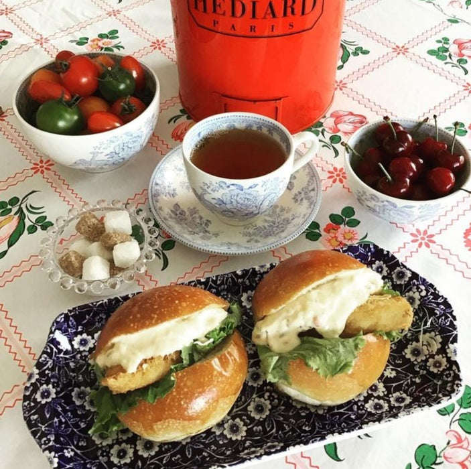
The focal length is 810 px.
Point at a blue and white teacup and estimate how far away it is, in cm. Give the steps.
Location: (250, 189)
Edge pixels: (193, 191), (315, 136)
Size in pixels = sqrt((315 - 193)**2 + (191 - 136)**2) = 134 px
Real size ~ 11.0 cm
Depth = focal length * real size / size in pixels = 810 * 11.0 / 134 = 66.5 cm
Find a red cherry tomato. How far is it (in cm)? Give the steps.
Location: (47, 91)
Edge pixels: (28, 89), (70, 94)
Size in pixels = sqrt((70 - 28)**2 + (94 - 89)**2) = 42 px
Real size ~ 3.7 cm
Depth = focal length * real size / size in pixels = 810 * 3.7 / 42 = 71.4 cm
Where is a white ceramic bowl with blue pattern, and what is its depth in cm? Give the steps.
Location: (92, 143)
Edge pixels: (23, 131), (153, 128)
Size in pixels = sqrt((153 - 23)**2 + (131 - 128)**2) = 130 px
Real size ~ 11.3 cm
Depth = focal length * real size / size in pixels = 810 * 11.3 / 130 = 70.4 cm
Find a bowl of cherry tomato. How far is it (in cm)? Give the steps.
Location: (89, 109)
Edge pixels: (15, 112), (159, 106)
Size in pixels = sqrt((159 - 15)**2 + (112 - 106)**2) = 144 px
Real size ~ 12.8 cm
Depth = focal length * real size / size in pixels = 810 * 12.8 / 144 = 72.0 cm
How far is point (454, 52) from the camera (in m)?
0.872
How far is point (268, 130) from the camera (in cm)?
68.5
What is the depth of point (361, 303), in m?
0.590
